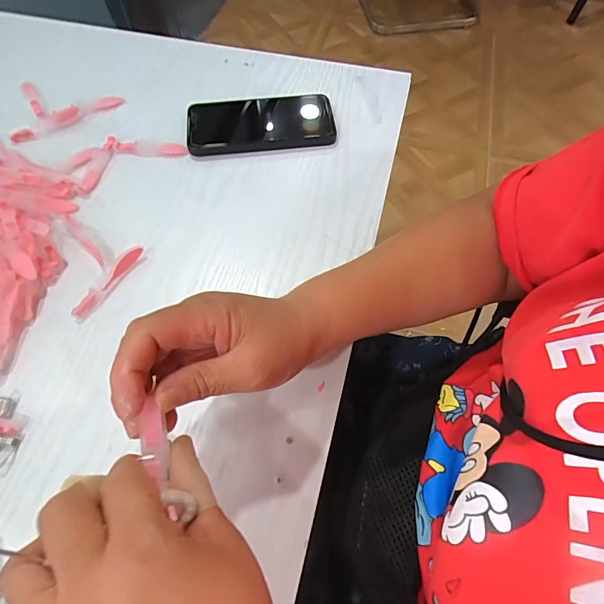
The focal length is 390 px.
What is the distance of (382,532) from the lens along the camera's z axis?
28.9 centimetres

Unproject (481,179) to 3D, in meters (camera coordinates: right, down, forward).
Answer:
(0.597, -0.406, 1.295)

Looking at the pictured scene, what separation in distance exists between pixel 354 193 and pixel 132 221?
0.219 meters

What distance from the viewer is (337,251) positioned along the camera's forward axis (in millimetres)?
361

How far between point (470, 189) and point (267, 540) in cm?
130.4

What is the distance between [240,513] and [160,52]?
21.91 inches

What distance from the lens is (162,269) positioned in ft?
1.165

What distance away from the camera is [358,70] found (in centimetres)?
47.3

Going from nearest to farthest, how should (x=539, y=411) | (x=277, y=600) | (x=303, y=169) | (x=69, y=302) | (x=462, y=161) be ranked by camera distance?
(x=539, y=411) < (x=277, y=600) < (x=69, y=302) < (x=303, y=169) < (x=462, y=161)

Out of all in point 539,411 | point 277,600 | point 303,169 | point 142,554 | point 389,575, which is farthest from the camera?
point 303,169

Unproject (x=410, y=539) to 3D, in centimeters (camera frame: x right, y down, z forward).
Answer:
(7.8, 17.3, 28.3)

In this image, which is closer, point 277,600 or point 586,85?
point 277,600

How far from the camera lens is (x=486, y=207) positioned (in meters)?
0.306

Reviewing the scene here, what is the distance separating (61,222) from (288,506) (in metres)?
0.328

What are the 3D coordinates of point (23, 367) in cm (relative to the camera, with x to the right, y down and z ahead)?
(-22.3, 5.2, 31.2)

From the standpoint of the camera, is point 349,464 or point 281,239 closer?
point 281,239

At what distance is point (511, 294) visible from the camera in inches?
13.11

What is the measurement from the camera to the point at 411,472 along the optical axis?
305 mm

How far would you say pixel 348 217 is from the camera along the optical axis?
38.0 cm

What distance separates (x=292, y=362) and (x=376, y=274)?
9.7 cm

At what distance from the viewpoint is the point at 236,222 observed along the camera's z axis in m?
0.378

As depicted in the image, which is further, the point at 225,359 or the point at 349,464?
the point at 349,464

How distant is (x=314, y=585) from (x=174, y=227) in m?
0.369
